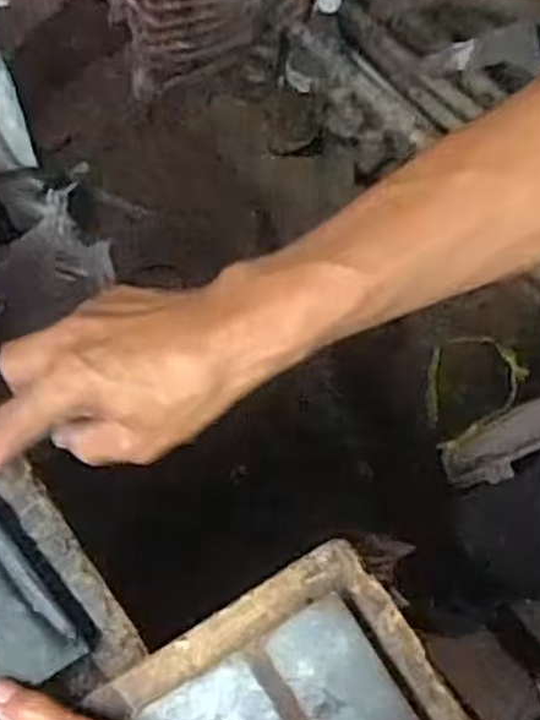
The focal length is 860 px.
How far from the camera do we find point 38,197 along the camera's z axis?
774mm

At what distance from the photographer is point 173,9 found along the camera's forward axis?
1.431 m

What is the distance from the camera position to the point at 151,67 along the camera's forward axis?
151.0 cm

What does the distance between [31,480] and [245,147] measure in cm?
119.5

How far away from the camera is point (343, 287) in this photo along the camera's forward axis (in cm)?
39.3

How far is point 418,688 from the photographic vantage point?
1.274 feet

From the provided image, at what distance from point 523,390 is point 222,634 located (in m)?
1.165

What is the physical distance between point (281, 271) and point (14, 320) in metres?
0.389

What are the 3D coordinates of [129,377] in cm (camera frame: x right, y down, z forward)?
(-6.5, 0.9, 39.2)

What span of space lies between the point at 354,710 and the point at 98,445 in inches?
6.90

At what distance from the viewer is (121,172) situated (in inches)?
60.38

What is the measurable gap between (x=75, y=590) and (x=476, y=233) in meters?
0.256

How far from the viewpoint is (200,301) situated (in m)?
0.407

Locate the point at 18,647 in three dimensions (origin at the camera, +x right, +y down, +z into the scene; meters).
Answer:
(-0.124, 0.142, 0.398)

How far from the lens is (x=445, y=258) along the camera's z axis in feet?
1.305

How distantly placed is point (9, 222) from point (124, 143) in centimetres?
79.1

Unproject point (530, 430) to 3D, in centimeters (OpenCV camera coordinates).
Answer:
(33.3, 9.8, 116.7)

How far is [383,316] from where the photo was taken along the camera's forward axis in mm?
408
